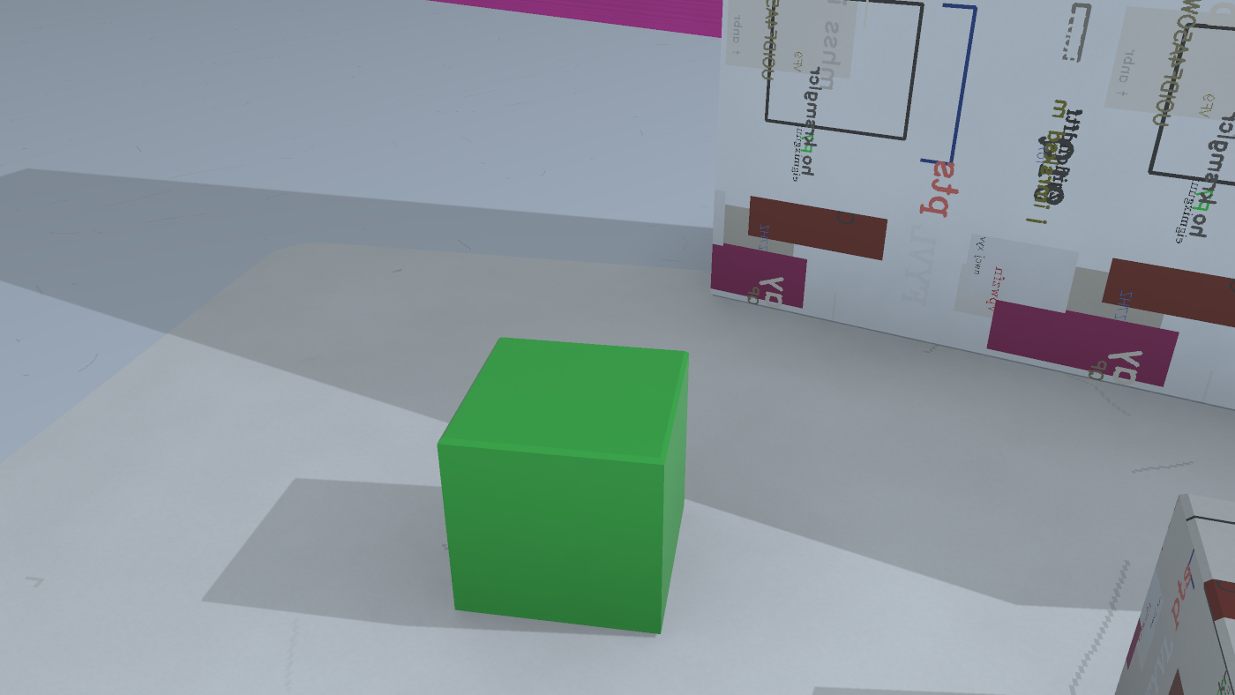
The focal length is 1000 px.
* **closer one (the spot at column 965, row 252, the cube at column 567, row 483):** the cube at column 567, row 483
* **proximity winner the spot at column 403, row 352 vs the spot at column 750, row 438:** the spot at column 750, row 438
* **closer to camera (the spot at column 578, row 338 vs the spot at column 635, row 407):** the spot at column 635, row 407
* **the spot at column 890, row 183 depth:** 24.4 cm
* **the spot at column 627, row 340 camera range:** 25.9 cm
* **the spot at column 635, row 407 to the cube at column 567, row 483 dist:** 1.8 cm
